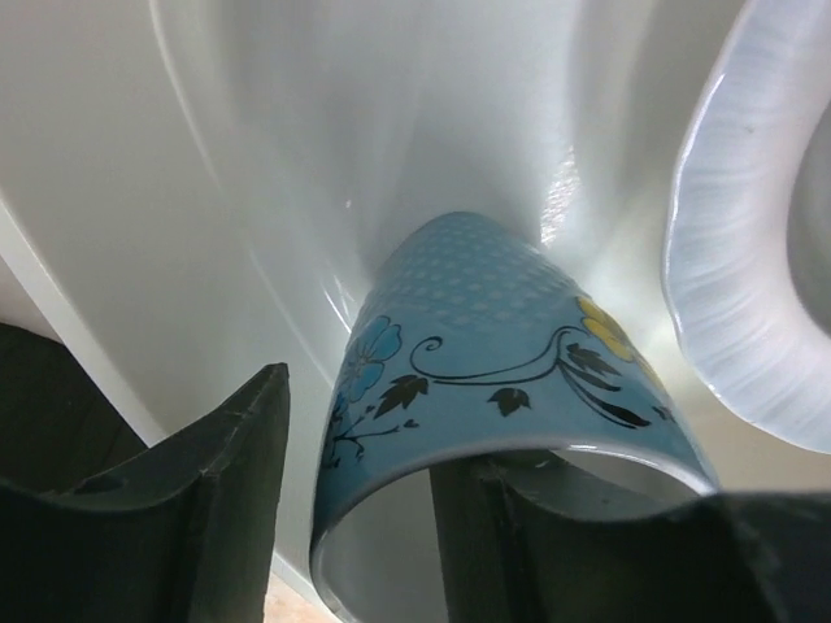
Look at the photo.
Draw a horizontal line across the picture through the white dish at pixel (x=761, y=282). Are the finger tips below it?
Yes.

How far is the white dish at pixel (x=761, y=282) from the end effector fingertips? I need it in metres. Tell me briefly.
The gap from the gripper tips to the white dish at pixel (x=761, y=282) is around 0.11m.

